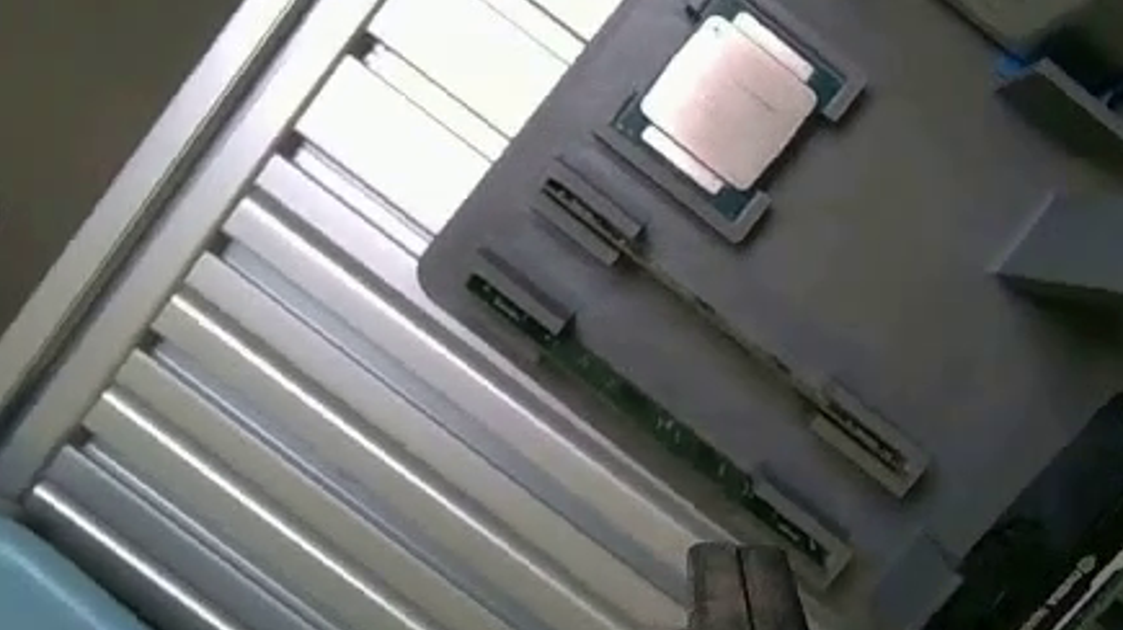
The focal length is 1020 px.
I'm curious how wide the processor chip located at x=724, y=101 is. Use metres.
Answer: 0.042
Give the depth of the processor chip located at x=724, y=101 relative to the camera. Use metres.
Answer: 0.303
